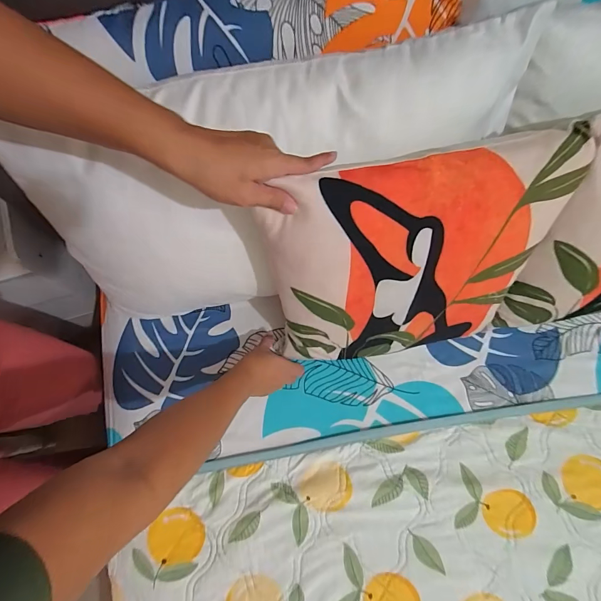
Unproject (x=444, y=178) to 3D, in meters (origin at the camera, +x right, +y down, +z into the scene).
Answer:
(0.149, -0.127, 0.371)

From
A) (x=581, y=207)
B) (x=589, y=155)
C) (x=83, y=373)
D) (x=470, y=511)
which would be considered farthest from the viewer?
(x=83, y=373)

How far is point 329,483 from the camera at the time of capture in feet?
1.900

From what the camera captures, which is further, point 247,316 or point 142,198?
point 247,316

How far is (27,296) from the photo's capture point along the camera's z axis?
731mm

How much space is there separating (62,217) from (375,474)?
61.3cm

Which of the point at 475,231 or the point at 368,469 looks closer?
the point at 475,231

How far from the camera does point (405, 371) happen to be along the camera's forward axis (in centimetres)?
64.5

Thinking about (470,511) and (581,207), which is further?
(470,511)

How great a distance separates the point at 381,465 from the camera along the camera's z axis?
1.953ft

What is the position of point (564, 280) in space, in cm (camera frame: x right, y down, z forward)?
(38.2, -2.8, 52.1)

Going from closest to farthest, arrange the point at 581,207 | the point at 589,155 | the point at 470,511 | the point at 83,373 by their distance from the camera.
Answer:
1. the point at 589,155
2. the point at 581,207
3. the point at 470,511
4. the point at 83,373

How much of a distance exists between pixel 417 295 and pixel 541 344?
367 mm

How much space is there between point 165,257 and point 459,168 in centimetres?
36.5

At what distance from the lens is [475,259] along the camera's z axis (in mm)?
420

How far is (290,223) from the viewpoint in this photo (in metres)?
0.372

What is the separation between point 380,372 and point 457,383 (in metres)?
0.137

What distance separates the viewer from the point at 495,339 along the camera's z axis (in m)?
0.660

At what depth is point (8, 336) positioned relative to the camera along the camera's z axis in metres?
0.518

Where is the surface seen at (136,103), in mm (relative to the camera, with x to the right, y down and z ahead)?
(-134, -161, 282)

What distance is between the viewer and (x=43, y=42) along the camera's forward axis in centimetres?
25.5

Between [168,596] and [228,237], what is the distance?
563 millimetres

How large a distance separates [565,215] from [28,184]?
677mm
